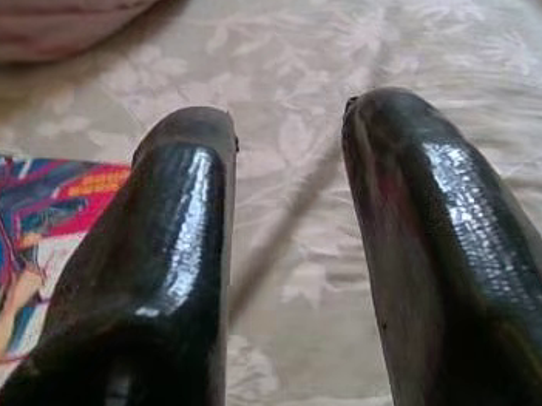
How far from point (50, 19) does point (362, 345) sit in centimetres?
35.1

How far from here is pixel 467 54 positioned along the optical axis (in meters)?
0.546

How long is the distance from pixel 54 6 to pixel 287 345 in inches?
13.04

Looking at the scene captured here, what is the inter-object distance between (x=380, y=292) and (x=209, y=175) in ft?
0.100

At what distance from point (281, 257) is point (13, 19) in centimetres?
28.8

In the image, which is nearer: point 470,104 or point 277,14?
point 470,104

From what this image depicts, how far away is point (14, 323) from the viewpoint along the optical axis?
0.322 meters

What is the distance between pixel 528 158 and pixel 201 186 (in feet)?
1.381

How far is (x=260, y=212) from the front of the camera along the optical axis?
40.0 centimetres

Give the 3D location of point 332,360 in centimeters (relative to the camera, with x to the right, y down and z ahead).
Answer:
(3.2, 8.1, 32.8)

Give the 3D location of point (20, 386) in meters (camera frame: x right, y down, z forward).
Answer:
(-0.027, 0.020, 0.069)

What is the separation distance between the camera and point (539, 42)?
56.5cm

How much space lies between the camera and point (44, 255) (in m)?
0.354

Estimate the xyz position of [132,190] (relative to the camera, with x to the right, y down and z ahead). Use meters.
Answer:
(-0.016, -0.001, 0.072)

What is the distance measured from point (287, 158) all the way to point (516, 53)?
257 millimetres

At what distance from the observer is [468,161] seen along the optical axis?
0.072 m

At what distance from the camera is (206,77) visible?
51.2 centimetres

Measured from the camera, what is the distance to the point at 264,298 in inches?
13.88

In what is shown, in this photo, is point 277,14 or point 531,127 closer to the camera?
point 531,127

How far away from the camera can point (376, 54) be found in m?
0.543
